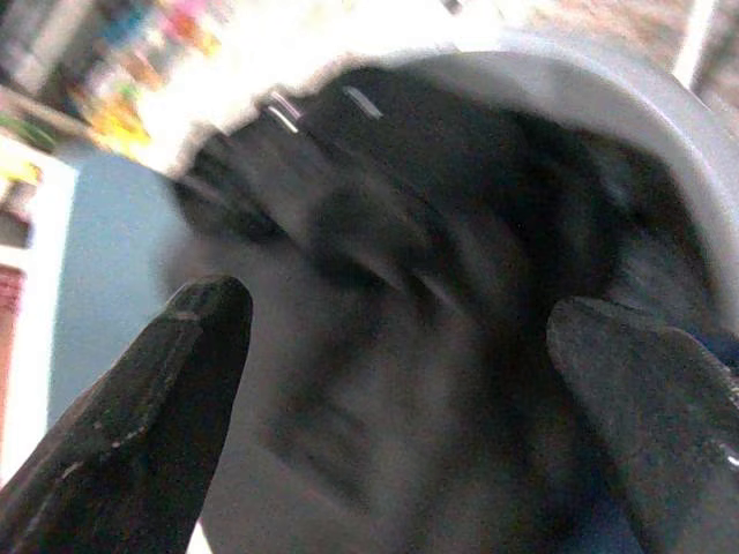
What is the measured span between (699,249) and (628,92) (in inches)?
2.79

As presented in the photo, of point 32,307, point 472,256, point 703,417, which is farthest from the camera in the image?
point 32,307

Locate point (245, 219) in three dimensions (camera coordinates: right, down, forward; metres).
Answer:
(-0.061, -0.027, 0.220)

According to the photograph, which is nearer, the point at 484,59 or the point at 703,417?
the point at 703,417

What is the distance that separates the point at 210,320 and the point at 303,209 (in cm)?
11.5

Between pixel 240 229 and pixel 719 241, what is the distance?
0.648 feet

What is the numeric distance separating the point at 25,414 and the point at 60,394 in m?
0.02

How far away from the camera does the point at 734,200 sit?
165 mm

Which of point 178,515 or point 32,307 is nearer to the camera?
point 178,515

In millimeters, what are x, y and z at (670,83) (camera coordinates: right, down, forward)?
(117, -76, 179)

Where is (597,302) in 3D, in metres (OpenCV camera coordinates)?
(0.044, 0.005, 0.090)

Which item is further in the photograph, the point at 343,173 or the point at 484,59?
the point at 484,59

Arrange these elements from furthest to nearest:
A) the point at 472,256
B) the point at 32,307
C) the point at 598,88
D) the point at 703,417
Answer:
the point at 32,307, the point at 598,88, the point at 472,256, the point at 703,417

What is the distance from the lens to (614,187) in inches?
8.64

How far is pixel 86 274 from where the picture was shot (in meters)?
0.36

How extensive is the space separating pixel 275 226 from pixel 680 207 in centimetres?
16.8

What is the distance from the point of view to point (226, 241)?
8.81 inches

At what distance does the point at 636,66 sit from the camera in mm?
188

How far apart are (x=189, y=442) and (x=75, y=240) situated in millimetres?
366

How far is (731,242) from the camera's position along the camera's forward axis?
16.3 centimetres

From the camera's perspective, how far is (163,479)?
0.06 m

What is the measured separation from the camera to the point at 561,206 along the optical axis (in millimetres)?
202

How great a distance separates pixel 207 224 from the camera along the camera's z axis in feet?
0.78
